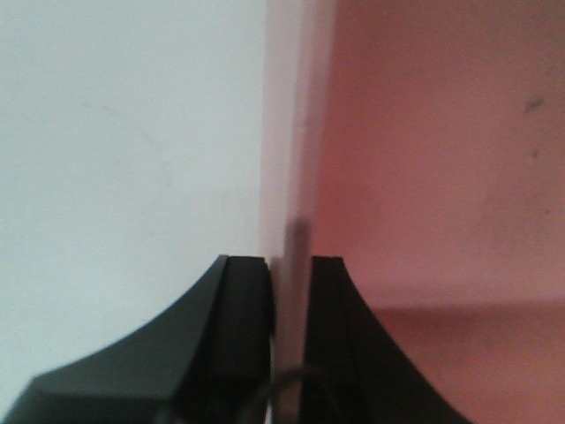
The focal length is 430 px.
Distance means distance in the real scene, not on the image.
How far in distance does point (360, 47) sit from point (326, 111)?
0.100 feet

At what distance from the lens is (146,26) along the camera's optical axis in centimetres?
19.3

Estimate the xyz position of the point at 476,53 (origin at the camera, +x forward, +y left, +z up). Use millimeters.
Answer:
(181, -84, 57)

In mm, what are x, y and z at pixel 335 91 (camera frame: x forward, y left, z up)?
(193, -27, 44)

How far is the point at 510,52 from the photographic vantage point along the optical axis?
0.18 meters

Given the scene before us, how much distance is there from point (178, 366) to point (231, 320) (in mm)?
25

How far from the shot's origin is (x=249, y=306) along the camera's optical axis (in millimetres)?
94

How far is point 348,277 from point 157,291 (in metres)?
0.16

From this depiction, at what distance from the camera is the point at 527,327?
0.712ft

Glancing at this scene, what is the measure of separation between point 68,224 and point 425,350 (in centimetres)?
20.0

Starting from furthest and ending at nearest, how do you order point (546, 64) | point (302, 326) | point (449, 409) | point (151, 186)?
point (151, 186) → point (546, 64) → point (302, 326) → point (449, 409)

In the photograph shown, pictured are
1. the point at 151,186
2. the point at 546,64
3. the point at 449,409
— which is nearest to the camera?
the point at 449,409

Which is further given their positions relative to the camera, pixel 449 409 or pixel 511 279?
pixel 511 279

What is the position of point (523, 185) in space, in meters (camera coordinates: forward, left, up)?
(0.200, -0.113, 0.003)

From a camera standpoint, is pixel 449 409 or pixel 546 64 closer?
pixel 449 409

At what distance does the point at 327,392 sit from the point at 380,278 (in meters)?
0.16

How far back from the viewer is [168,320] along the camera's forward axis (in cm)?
8.2

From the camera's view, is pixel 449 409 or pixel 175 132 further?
pixel 175 132

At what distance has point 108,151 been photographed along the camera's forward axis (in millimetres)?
214

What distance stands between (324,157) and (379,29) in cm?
5.9

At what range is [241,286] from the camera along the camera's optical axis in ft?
0.33

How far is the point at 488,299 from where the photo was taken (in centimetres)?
21.8

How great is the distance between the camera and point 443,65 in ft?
0.60
